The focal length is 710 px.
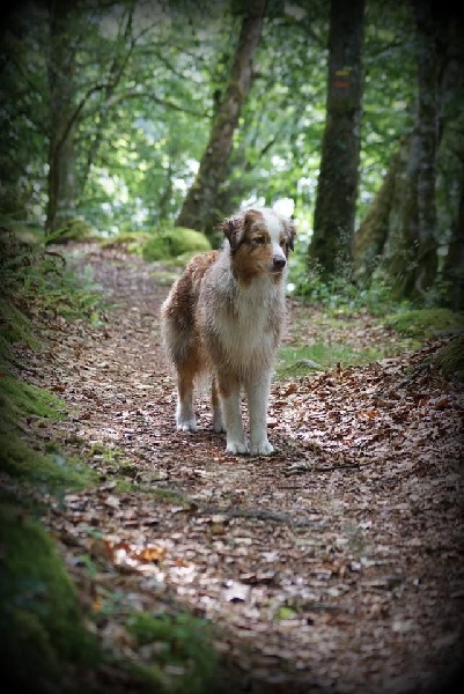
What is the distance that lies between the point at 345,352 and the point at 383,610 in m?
6.59

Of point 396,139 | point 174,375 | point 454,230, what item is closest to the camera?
point 174,375

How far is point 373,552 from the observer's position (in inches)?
178

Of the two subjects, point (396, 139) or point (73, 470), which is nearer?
point (73, 470)

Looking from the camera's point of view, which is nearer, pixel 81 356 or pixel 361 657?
pixel 361 657

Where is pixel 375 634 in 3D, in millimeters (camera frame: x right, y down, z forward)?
(735, 1474, 3639)

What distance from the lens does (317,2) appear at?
17.2 meters

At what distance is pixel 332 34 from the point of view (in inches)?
588

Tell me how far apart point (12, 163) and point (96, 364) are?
1060 centimetres

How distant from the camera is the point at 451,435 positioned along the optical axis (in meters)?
6.12

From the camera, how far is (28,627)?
2621mm

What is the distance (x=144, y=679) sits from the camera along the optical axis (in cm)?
279

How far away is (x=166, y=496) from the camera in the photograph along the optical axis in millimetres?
5059

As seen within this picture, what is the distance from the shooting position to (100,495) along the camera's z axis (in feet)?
15.6

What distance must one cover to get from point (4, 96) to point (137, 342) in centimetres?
818

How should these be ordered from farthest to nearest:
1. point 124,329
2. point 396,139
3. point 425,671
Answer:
1. point 396,139
2. point 124,329
3. point 425,671

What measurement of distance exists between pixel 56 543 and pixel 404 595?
1956 millimetres

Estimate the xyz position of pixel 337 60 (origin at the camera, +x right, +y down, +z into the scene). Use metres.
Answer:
(2.21, -6.02, 14.91)

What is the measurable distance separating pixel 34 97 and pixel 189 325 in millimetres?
13647

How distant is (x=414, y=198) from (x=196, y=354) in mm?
9326

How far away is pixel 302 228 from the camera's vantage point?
31672 millimetres

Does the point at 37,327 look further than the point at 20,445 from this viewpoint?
Yes

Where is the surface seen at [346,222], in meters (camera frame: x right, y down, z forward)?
(2.42, -2.63, 15.02)
